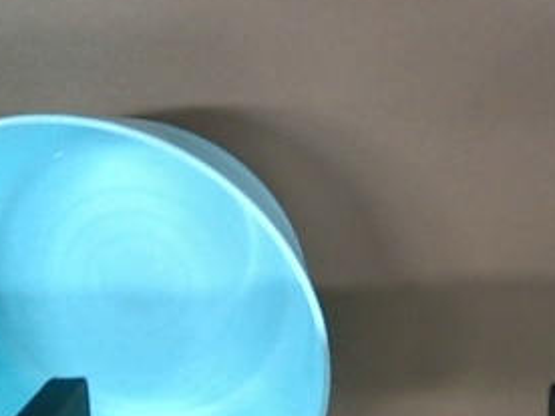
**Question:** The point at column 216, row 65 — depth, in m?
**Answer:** 0.21 m

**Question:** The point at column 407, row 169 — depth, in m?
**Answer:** 0.21 m

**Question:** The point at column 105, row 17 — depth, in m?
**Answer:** 0.21 m

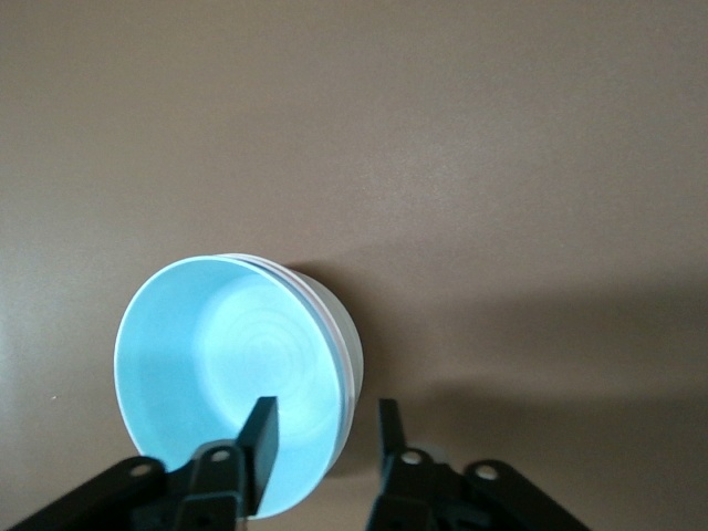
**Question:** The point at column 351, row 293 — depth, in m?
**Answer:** 0.23 m

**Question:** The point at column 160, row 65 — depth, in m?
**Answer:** 0.27 m

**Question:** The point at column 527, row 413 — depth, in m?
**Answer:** 0.20 m

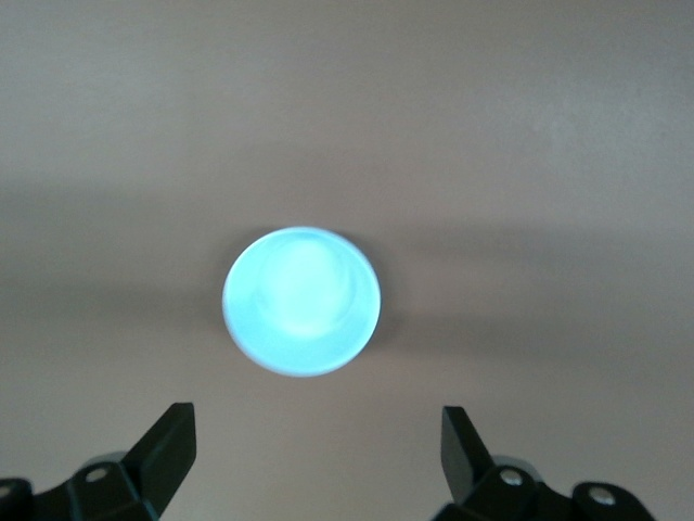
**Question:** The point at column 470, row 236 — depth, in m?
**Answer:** 0.36 m

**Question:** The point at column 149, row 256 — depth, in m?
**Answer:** 0.36 m

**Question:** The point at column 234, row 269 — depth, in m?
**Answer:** 0.31 m

